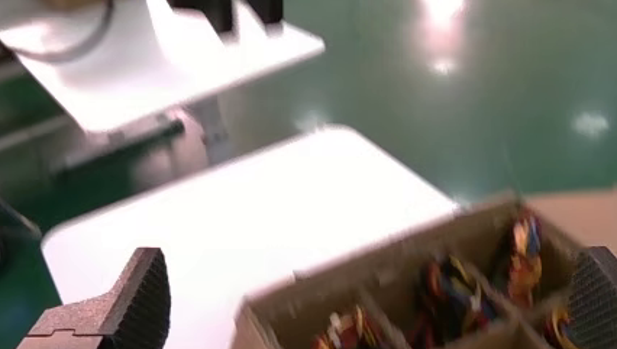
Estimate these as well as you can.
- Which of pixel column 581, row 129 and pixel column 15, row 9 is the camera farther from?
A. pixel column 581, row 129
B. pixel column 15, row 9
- A. pixel column 581, row 129
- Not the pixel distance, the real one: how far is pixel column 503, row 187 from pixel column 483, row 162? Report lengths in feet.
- 0.5 feet
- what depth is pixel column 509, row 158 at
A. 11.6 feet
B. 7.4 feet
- B. 7.4 feet
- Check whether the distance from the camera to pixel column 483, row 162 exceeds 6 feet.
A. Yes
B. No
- A. Yes
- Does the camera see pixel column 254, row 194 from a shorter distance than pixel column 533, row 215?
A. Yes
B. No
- B. No
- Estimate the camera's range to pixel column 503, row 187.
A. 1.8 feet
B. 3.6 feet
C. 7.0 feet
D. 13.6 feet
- C. 7.0 feet
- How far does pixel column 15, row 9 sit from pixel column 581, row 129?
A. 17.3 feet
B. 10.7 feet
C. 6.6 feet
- C. 6.6 feet
